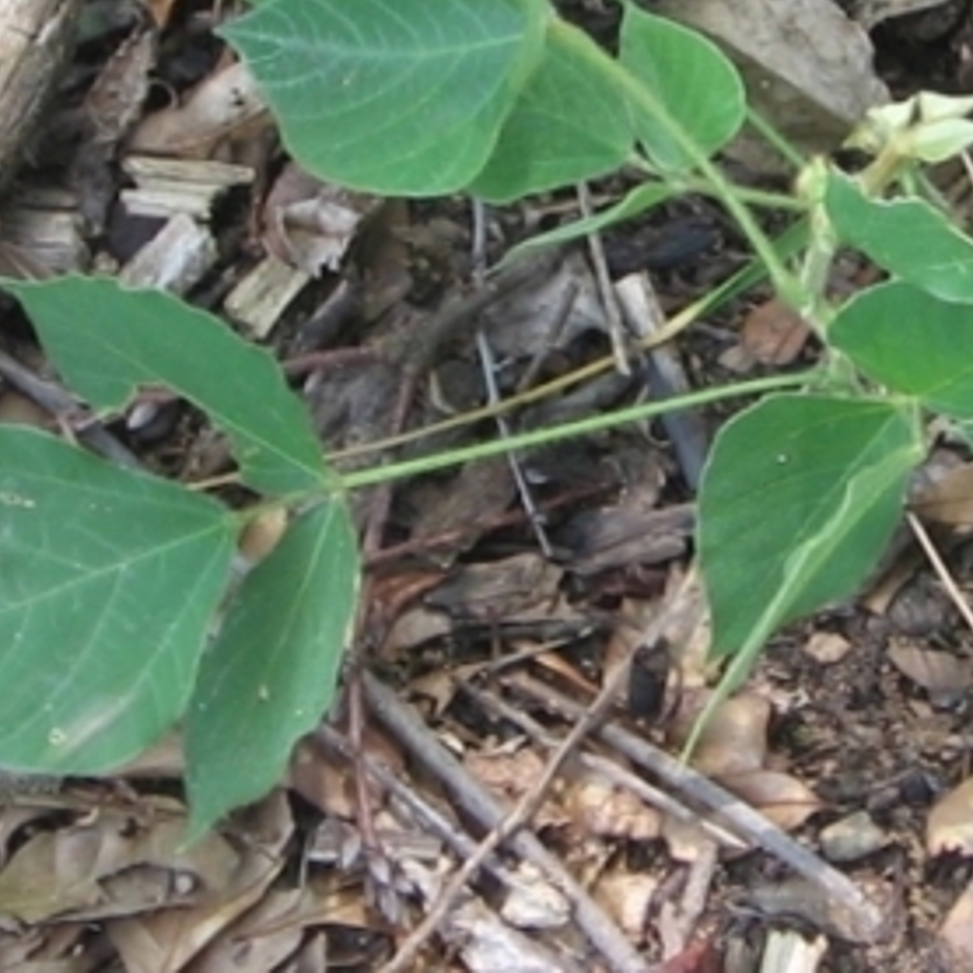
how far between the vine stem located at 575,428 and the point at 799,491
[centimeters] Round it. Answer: 6cm
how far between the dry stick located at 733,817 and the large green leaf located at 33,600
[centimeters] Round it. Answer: 15cm
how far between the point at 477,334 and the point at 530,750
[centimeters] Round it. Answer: 9cm
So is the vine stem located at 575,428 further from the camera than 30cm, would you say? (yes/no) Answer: Yes
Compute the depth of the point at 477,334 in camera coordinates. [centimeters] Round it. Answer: 71cm
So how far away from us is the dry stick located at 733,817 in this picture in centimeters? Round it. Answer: 68cm
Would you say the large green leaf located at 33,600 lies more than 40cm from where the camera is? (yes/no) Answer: Yes
